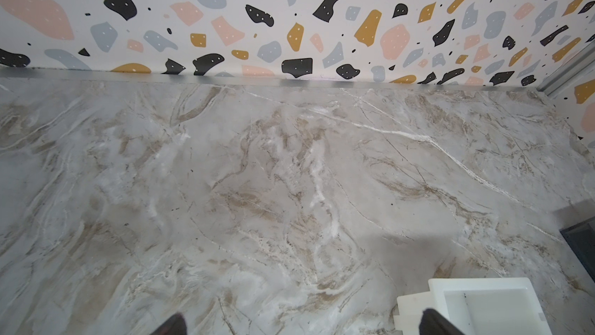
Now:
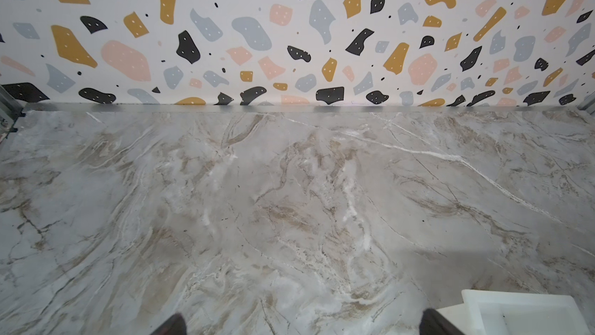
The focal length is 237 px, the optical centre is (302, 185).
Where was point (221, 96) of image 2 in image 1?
[169, 63]
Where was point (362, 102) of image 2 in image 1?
[332, 76]
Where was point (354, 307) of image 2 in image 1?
[321, 298]
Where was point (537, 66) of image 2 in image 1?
[505, 44]
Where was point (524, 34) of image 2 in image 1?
[495, 8]
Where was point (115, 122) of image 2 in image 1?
[30, 91]
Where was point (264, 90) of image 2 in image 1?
[222, 58]
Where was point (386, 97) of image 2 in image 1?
[357, 71]
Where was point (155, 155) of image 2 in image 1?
[86, 134]
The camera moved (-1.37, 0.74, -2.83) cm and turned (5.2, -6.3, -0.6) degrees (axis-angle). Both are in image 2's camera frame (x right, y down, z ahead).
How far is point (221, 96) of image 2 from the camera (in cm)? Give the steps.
Same point in image 1: (169, 63)
Lens distortion: small, but non-square pixels can throw off triangulation
Depth by eye ≈ 42.0 cm
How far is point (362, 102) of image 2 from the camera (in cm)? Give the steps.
Same point in image 1: (332, 76)
Lens distortion: small, but non-square pixels can throw off triangulation
Depth by eye ≈ 47.6 cm
